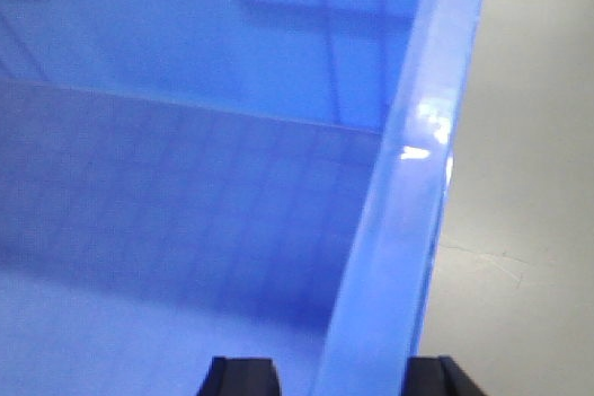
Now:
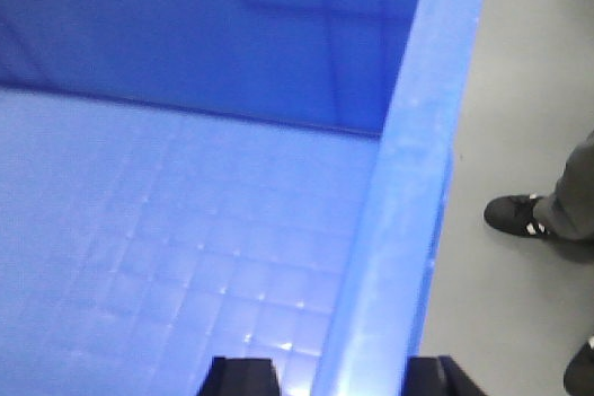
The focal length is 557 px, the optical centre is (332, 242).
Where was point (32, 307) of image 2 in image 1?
[32, 307]
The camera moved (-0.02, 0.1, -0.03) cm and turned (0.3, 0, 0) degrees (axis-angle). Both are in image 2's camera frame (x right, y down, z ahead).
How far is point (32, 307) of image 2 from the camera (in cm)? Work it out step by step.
Match in image 1: (32, 307)
Lens distortion: small
With the camera's turn undone = (32, 307) rotated by (-0.3, 0, 0) degrees = (32, 310)
Parallax in y = 310 - 307 = 3 px, too small to triangulate
Depth by eye ≈ 29.3 cm
